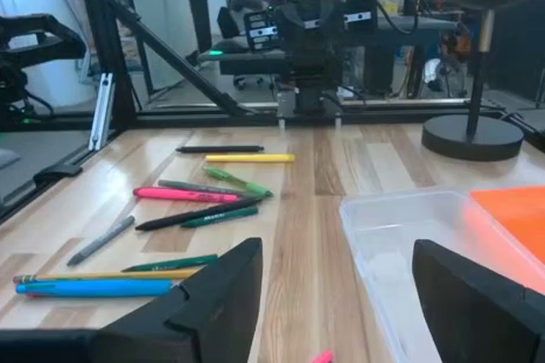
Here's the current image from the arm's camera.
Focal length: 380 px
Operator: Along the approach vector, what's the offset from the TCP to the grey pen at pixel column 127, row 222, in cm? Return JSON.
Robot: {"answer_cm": 28.8}
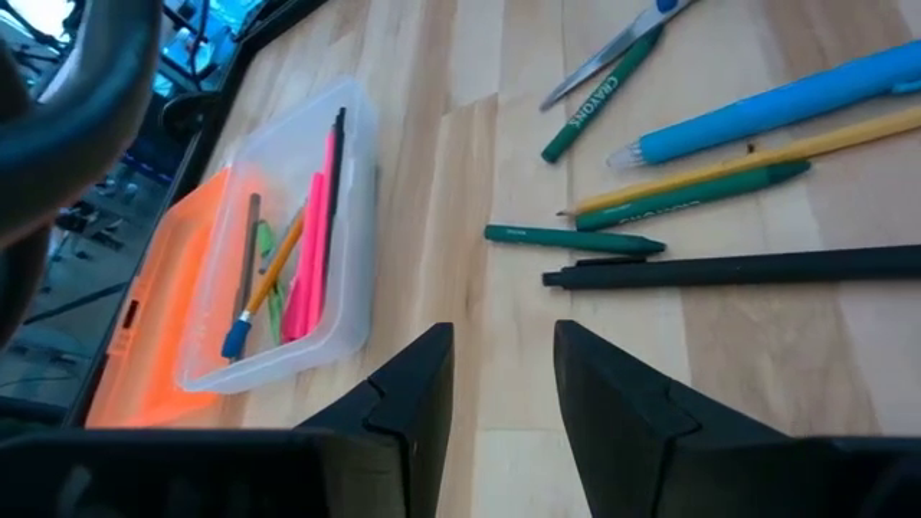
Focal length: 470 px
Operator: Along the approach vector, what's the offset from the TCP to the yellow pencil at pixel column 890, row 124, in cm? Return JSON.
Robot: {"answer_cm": 6.7}
